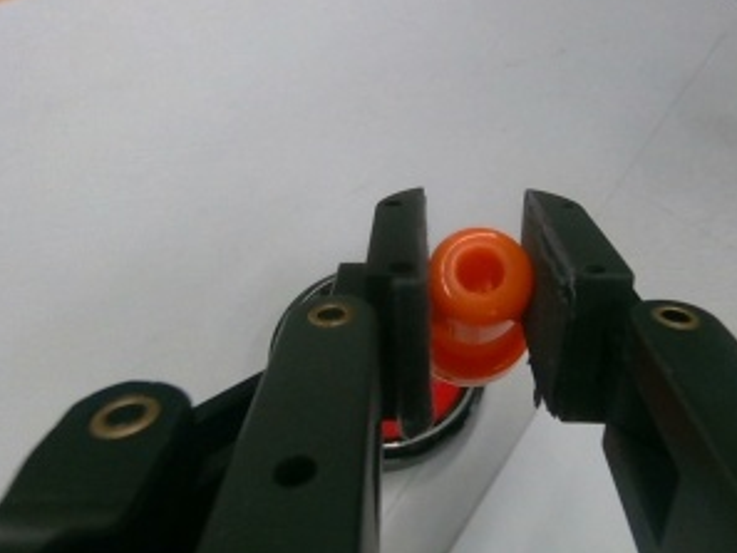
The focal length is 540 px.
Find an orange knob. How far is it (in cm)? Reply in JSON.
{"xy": [477, 264], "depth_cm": 10.2}
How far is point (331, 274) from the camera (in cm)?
19.8
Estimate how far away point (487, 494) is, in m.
0.16
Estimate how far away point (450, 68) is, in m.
0.29
